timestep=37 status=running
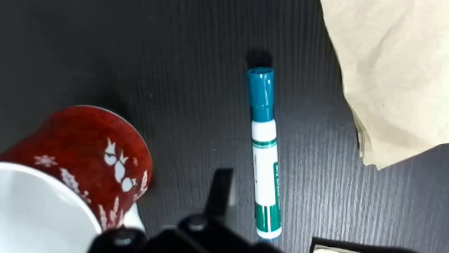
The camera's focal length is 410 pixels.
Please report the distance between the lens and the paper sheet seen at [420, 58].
10.4 inches

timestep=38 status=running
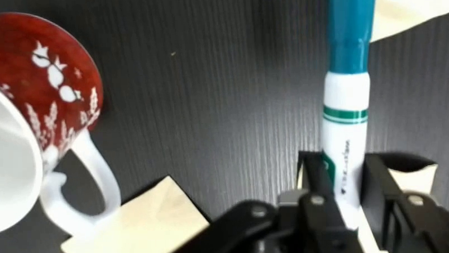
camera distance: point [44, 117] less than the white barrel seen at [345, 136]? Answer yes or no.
no

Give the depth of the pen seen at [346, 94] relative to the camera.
5.9 inches

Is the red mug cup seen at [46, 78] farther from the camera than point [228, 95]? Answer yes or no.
no

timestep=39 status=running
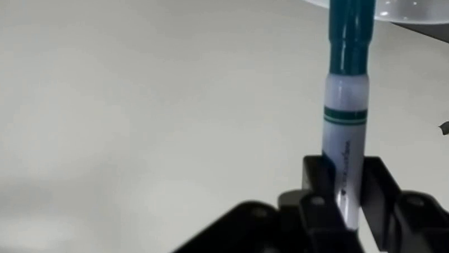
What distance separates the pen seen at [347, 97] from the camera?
5.7 inches

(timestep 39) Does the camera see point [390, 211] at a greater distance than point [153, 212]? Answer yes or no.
no

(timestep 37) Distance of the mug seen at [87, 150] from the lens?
10.1 inches

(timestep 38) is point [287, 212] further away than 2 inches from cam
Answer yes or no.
yes

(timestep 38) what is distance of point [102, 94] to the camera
10.8 inches

